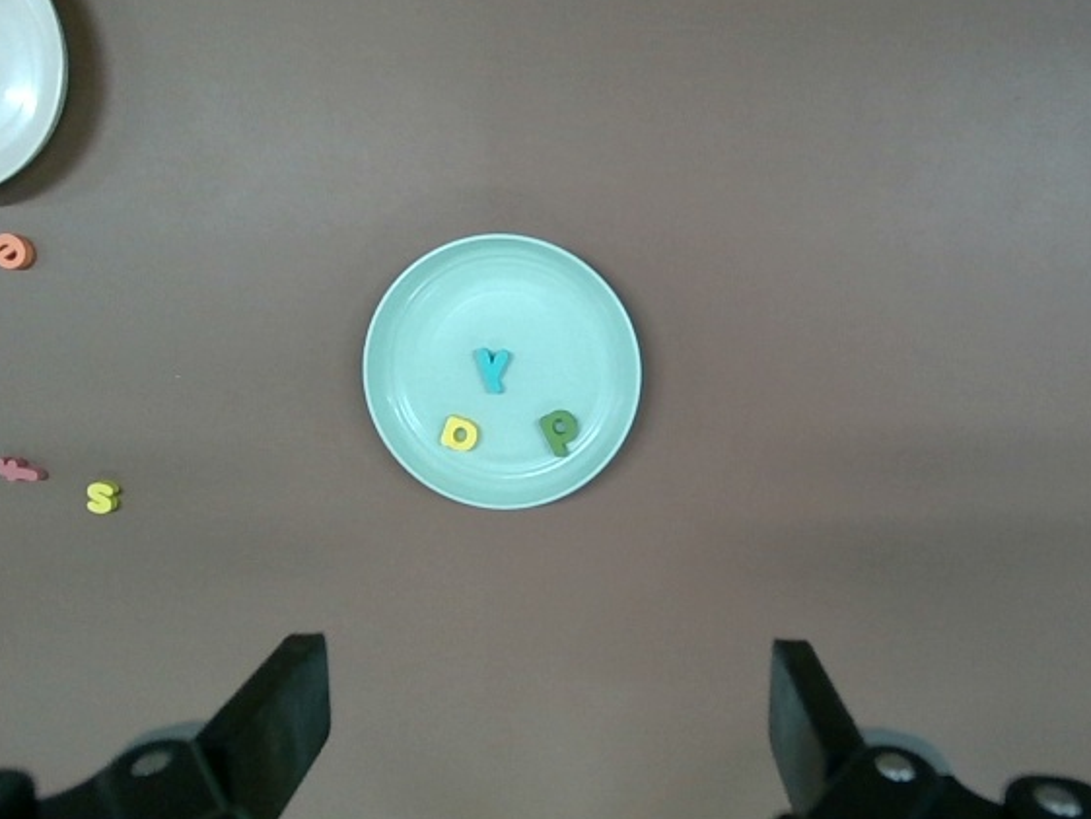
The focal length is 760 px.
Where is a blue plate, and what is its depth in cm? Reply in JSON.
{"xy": [498, 351], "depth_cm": 55.7}
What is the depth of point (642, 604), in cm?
59.1
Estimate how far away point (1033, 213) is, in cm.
53.9
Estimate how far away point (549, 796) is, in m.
0.619
